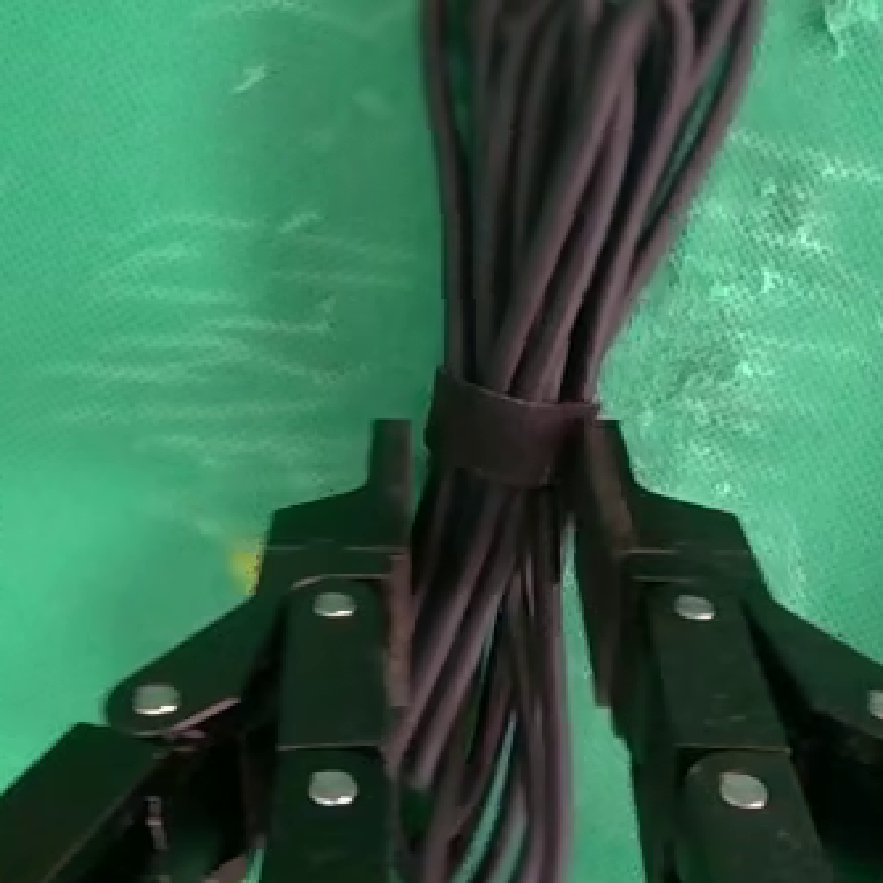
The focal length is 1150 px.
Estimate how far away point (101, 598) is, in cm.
18.5
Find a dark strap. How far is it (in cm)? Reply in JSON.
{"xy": [503, 437], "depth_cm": 15.2}
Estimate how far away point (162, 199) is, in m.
0.172
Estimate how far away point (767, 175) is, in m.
0.168
